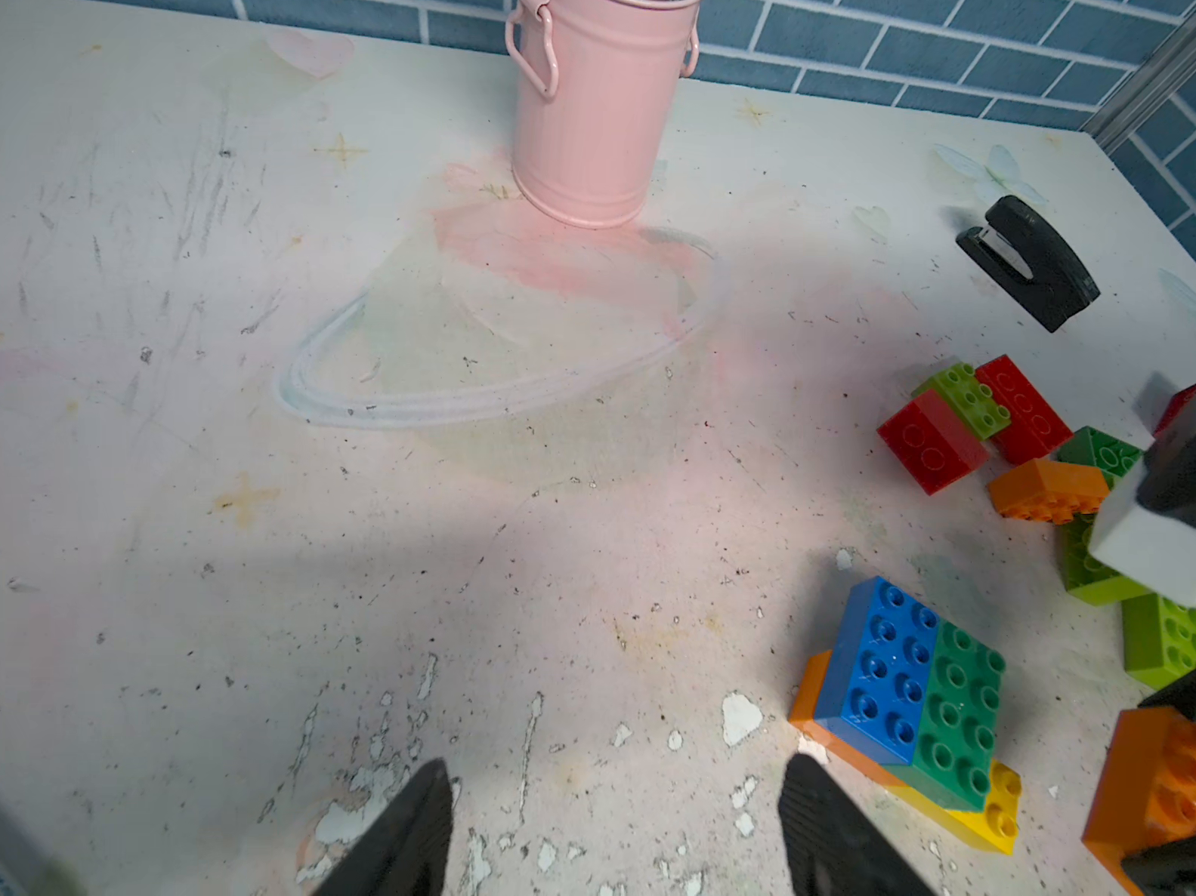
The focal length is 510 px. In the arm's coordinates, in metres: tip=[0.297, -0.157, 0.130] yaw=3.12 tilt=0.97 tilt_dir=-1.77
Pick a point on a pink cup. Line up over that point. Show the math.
Pink cup: pixel (590, 124)
Where the gripper would land: (539, 760)
Offset right in the image ≈ -0.001 m
Offset up in the image ≈ 0.287 m
Image right, in the arm's axes = (cos(yaw), sin(yaw)) = (cos(3.12), sin(3.12)) = (-1.000, 0.022)
Image up, in the arm's axes = (-sin(yaw), cos(yaw)) = (-0.022, -1.000)
Move = offset right × image right + offset up × image up = -0.001 × (-1.000, 0.022) + 0.287 × (-0.022, -1.000) = (-0.005, -0.287) m
Goal = tip + move = (0.297, -0.157) + (-0.005, -0.287) = (0.292, -0.444) m
Length of the move = √((-0.005)² + (-0.287)²) = 0.287 m
Lined up to begin with (within 0.02 m)? 0.287 ≥ 0.02, so no
